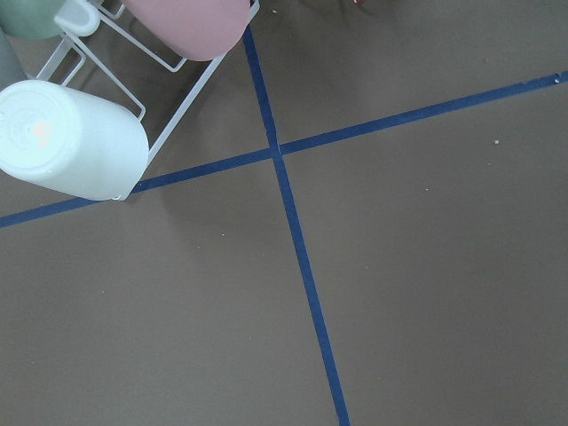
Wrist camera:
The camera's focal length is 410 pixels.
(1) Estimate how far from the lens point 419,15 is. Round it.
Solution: approx. 38 centimetres
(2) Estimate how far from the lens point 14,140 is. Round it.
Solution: approx. 24 centimetres
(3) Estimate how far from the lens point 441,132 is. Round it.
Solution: approx. 38 centimetres
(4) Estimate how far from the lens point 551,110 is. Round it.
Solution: approx. 38 centimetres
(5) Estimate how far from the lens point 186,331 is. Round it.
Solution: approx. 39 centimetres
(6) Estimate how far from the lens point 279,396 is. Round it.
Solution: approx. 39 centimetres
